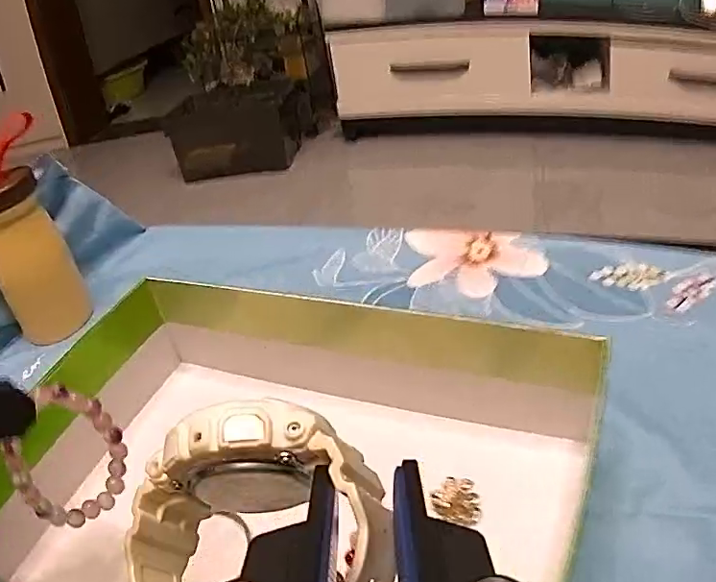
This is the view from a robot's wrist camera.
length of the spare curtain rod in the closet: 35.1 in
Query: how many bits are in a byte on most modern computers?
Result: eight bits
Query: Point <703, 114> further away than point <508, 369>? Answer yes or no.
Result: yes
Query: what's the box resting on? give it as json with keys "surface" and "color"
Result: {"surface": "table covered with a floral cloth", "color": "blue"}
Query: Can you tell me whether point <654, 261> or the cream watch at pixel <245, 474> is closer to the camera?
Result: cream watch at pixel <245, 474>
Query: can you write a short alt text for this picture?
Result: a gripper reaches into an open box holding a chunky watch and some small jewelry in a living room.
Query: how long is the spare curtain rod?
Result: 35.1 in
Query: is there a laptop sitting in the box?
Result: no, there's no laptop in the box.
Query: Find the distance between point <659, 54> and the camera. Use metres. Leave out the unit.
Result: 1.446
